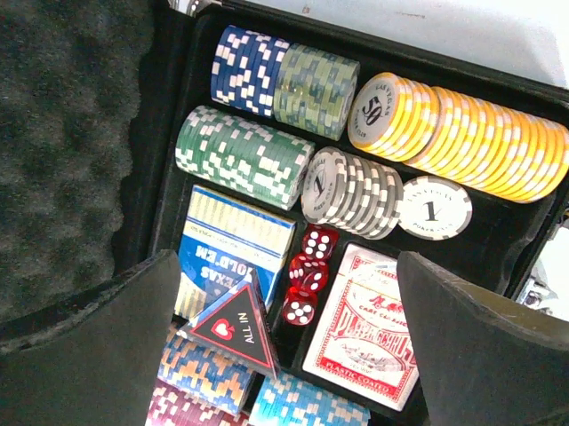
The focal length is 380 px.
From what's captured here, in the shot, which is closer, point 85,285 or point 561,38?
point 561,38

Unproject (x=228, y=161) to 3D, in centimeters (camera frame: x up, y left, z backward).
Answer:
(2.7, 2.9, -19.8)

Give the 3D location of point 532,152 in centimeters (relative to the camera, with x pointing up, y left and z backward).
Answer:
(2.6, -10.7, -16.2)

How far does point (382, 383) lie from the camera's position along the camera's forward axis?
0.748 feet

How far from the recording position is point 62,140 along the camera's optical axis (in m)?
0.184

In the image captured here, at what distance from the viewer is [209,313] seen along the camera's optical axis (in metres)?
0.238

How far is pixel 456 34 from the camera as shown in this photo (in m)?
0.199

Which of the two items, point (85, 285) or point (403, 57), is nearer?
point (403, 57)

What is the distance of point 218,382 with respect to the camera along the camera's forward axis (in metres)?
0.238

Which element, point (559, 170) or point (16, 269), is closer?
point (559, 170)

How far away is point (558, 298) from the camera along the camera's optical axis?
0.213 meters

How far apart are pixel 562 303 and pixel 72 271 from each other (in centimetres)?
28.1

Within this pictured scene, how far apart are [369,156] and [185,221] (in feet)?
0.384

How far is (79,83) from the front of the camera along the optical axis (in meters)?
0.180

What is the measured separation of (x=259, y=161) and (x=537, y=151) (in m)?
0.126

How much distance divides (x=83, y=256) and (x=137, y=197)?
0.046 meters

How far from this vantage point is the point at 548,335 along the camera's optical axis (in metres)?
0.067
